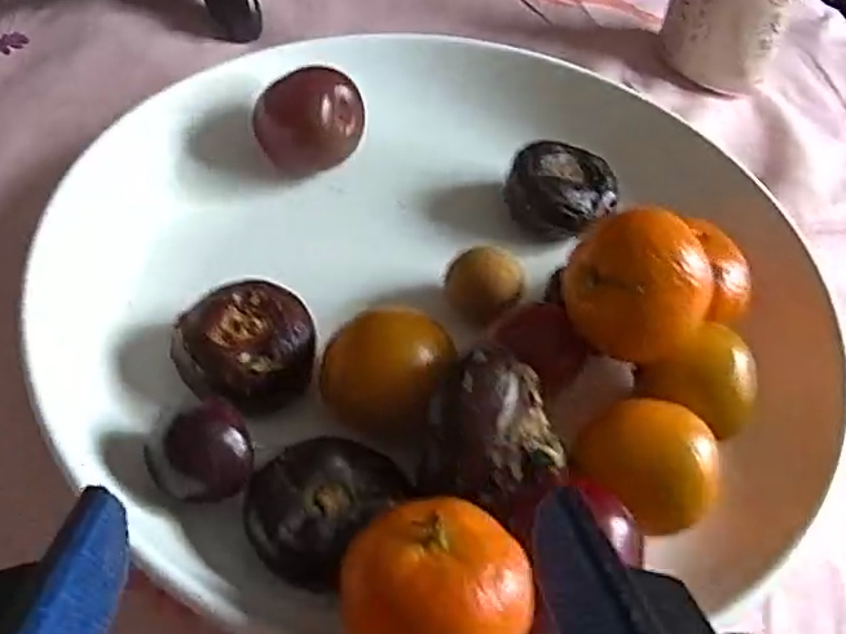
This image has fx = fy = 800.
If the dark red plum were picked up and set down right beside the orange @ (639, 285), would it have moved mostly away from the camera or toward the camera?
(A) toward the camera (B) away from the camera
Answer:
A
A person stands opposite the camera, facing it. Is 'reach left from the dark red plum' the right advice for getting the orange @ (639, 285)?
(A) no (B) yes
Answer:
B
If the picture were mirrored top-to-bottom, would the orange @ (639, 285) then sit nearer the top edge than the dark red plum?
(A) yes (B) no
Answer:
A
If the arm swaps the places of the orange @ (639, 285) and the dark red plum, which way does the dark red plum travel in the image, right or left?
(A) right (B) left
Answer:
A
